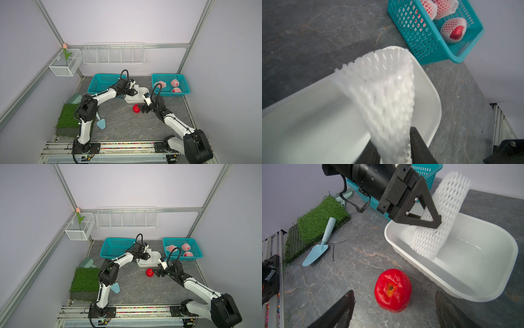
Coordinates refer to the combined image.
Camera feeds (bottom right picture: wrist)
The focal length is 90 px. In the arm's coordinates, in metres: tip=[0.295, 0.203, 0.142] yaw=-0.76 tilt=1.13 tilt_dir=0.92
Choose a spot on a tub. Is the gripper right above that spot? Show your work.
Tub: at (467, 263)
Spot straight below the gripper: (402, 304)
Error right in the picture ~ 0.147 m
Error up in the picture ~ 0.080 m
Picture right, in the arm's axes = (cos(yaw), sin(yaw)) = (cos(-0.76), sin(-0.76)) = (0.725, -0.689)
Picture up, in the arm's axes = (-sin(yaw), cos(yaw)) = (0.689, 0.725)
Move = error right * picture right + error up * picture up = 0.147 * (0.725, -0.689) + 0.080 * (0.689, 0.725) = (0.162, -0.043) m
Goal = tip + move = (0.295, 0.203) + (0.162, -0.043) = (0.457, 0.160) m
Length of the move = sqrt(0.162**2 + (-0.043)**2) = 0.168 m
Lined up (within 0.02 m)? 0.168 >= 0.02, so no
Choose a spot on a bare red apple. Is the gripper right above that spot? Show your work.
Bare red apple: at (393, 290)
Spot straight below the gripper: (402, 304)
Error right in the picture ~ -0.015 m
Error up in the picture ~ 0.017 m
Picture right, in the arm's axes = (cos(yaw), sin(yaw)) = (cos(-0.76), sin(-0.76)) = (0.725, -0.689)
Picture up, in the arm's axes = (-sin(yaw), cos(yaw)) = (0.689, 0.725)
Move = error right * picture right + error up * picture up = -0.015 * (0.725, -0.689) + 0.017 * (0.689, 0.725) = (0.001, 0.023) m
Goal = tip + move = (0.295, 0.203) + (0.001, 0.023) = (0.296, 0.226) m
Length of the move = sqrt(0.001**2 + 0.023**2) = 0.023 m
Lined up (within 0.02 m)? 0.023 >= 0.02, so no
